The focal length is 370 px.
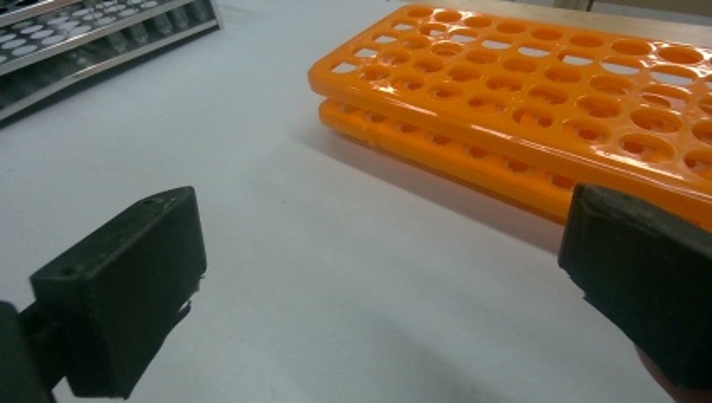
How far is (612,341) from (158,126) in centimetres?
30.7

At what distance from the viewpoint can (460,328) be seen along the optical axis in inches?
5.90

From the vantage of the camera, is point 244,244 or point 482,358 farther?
point 244,244

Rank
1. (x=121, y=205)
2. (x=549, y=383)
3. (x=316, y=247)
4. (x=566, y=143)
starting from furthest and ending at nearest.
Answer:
1. (x=121, y=205)
2. (x=316, y=247)
3. (x=566, y=143)
4. (x=549, y=383)

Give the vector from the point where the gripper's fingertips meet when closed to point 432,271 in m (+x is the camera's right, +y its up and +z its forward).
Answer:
(0.027, -0.024, 0.058)

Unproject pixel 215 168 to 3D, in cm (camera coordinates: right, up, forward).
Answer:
(-9.0, 2.2, 23.6)

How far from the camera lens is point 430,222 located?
0.19 metres

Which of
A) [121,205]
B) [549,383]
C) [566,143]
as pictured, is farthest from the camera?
[121,205]

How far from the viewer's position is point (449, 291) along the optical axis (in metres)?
0.16

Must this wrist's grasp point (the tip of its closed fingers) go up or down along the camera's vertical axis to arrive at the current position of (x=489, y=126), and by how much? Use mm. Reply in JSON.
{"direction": "up", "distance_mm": 43}

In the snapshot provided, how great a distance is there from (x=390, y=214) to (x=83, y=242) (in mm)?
148

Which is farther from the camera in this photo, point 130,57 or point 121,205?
point 130,57

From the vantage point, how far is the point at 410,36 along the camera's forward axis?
23.8 cm

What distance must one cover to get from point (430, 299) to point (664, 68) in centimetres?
17.1

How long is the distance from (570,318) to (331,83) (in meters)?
0.17

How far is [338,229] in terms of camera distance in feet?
0.63

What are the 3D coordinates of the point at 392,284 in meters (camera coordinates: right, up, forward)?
(0.017, -0.038, 0.167)

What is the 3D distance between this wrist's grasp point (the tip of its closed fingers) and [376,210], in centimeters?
8.7

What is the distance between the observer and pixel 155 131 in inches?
10.76

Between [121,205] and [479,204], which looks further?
[121,205]

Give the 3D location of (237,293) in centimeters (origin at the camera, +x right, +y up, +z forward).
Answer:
(-5.5, -4.3, 17.1)

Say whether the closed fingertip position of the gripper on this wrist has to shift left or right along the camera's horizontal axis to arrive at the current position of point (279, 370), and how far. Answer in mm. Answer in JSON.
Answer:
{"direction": "left", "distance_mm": 39}

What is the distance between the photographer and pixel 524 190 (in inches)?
6.92

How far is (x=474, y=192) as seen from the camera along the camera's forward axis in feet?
0.66

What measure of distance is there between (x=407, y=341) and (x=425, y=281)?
3.0cm

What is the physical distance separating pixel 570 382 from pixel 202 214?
0.19 metres

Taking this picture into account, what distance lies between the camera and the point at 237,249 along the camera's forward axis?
189mm
